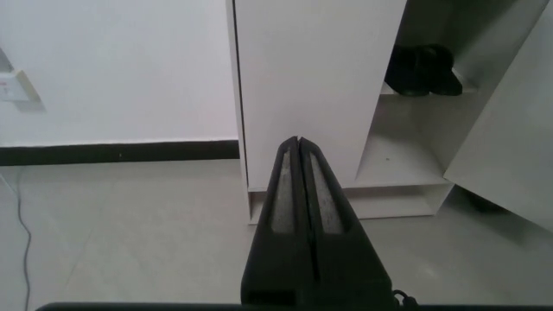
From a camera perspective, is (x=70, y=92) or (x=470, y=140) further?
(x=70, y=92)

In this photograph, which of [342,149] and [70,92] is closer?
[342,149]

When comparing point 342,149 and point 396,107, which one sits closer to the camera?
point 342,149

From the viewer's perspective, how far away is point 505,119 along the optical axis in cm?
56.3

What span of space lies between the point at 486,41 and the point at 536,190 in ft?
1.077

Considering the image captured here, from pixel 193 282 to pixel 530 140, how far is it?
0.785 metres

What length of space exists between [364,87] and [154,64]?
551 millimetres

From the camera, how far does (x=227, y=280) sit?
0.682 metres

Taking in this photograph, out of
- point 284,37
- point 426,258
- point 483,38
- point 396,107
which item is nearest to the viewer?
point 284,37

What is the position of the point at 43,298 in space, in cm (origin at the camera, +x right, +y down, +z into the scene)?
(-53.4, 32.0, 64.2)

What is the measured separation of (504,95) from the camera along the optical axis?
54.6cm

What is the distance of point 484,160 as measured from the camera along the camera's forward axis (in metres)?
0.628

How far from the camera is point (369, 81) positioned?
503 mm

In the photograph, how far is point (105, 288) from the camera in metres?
0.661

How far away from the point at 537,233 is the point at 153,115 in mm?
1161

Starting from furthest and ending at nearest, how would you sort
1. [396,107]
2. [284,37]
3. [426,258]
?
1. [396,107]
2. [426,258]
3. [284,37]

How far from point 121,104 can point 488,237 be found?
1.112 m

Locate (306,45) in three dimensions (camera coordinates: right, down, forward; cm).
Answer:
(4.7, -17.9, 44.4)

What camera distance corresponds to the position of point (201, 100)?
82.7 centimetres

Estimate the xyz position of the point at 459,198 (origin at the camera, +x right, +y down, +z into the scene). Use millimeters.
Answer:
(562, 121, 865)

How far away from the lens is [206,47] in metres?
0.726

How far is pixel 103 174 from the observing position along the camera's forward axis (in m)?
0.914

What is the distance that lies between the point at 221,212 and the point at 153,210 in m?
0.200
